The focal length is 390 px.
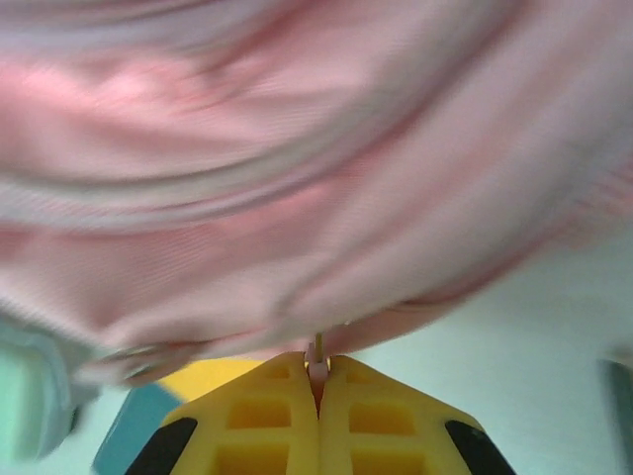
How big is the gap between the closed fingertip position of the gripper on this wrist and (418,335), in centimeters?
8.9

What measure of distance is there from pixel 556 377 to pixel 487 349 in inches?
1.00

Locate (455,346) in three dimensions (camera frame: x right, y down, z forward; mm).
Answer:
(59, 46, 163)

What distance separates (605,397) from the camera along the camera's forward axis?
0.137 metres

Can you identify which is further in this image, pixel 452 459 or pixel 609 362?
pixel 609 362

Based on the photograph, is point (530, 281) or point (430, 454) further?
point (530, 281)

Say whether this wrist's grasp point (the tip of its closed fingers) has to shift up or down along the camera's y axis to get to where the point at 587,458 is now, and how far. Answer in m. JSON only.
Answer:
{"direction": "down", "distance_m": 0.046}

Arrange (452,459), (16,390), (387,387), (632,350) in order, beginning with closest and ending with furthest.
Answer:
(452,459)
(387,387)
(632,350)
(16,390)

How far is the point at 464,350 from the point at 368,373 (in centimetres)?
9.7

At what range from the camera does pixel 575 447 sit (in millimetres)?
141

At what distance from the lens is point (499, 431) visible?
15.2 centimetres

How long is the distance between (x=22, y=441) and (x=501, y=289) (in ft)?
0.963

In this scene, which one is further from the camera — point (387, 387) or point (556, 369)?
point (556, 369)

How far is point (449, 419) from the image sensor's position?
64 millimetres

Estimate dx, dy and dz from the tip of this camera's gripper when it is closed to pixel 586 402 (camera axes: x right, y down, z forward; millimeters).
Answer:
(98, 27, 47)

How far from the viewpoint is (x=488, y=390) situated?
0.511 feet

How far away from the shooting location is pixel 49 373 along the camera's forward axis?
0.247m

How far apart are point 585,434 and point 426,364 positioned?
5.9cm

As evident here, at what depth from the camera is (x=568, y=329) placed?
146 millimetres

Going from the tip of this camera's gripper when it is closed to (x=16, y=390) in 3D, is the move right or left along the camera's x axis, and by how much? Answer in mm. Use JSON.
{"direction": "left", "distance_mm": 186}

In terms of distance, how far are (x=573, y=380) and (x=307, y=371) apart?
0.388 ft

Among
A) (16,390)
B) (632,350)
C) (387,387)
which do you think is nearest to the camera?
(387,387)

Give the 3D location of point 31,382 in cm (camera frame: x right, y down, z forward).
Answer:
(-17.7, 9.1, 24.0)

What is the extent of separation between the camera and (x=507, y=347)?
0.507 ft

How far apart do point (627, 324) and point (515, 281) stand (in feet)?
0.126

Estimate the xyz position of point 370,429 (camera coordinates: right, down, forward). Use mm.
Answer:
(10, 35, 71)

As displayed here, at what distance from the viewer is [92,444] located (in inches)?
10.21
